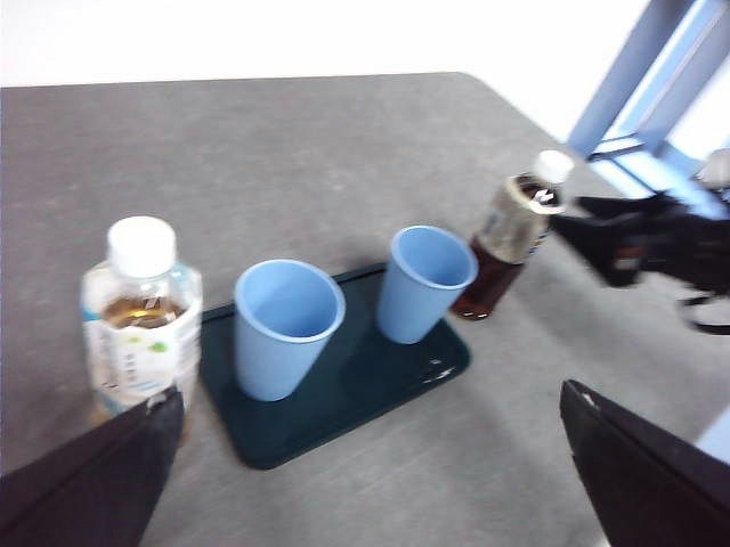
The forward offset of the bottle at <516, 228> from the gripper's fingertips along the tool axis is 37.7 cm.
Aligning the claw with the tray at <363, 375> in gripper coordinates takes 1.1 cm to the left and 19.7 cm down.
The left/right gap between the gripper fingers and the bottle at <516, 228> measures 13.6 cm to the right.
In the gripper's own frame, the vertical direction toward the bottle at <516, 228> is down.
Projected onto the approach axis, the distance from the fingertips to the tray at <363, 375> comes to 33.1 cm.
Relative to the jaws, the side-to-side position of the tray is 1.1 cm to the left.
